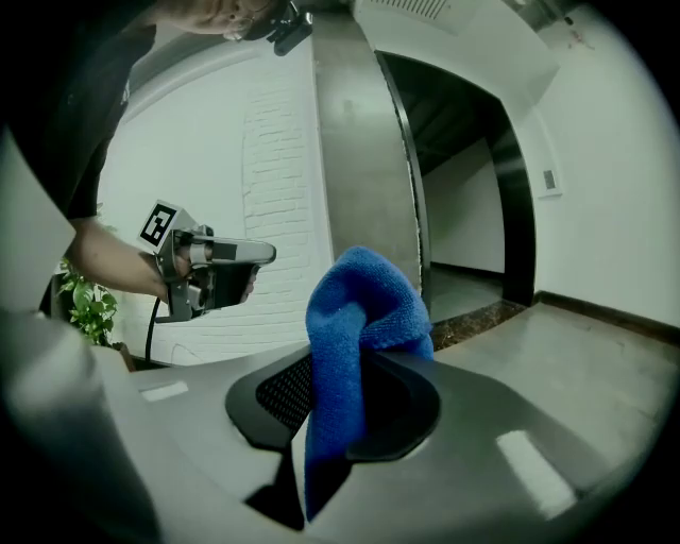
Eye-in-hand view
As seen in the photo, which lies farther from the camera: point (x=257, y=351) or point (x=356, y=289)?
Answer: point (x=257, y=351)
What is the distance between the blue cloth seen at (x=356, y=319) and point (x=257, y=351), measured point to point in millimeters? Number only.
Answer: 1081
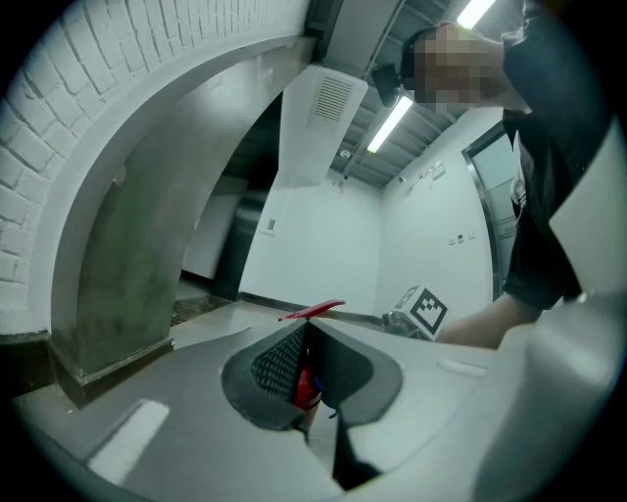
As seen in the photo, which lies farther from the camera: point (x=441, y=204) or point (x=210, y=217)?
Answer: point (x=210, y=217)
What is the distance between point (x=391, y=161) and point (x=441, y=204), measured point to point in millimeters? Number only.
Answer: 1520
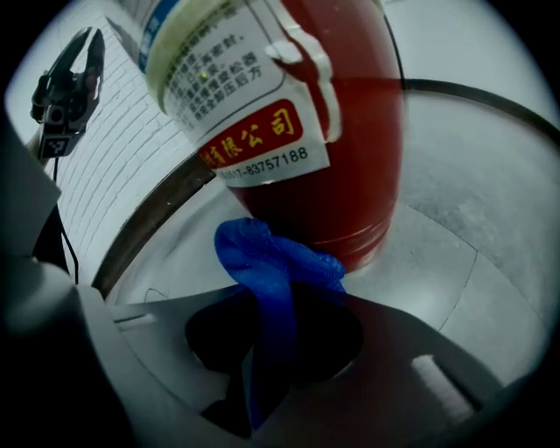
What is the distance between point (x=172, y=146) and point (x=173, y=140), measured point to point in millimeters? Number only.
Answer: 29
